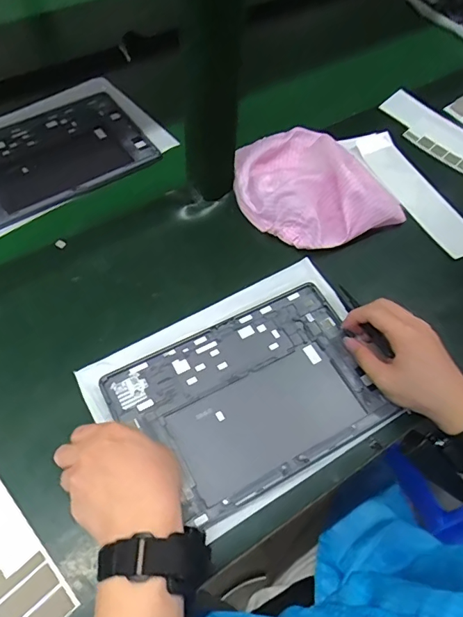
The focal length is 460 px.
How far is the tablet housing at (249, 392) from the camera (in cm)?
45.8
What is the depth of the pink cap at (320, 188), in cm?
59.0
